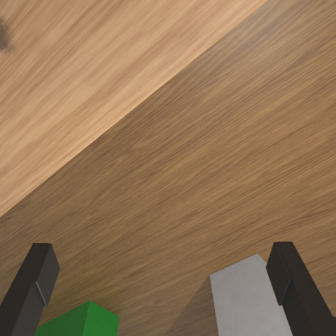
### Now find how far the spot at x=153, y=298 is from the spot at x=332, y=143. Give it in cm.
125.8 cm

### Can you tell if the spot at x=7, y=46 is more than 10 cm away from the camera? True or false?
true

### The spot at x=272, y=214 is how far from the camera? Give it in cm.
131.1 cm

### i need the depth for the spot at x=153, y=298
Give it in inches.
67.0 in

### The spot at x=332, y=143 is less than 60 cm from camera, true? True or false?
false

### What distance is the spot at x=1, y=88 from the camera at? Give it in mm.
254 mm

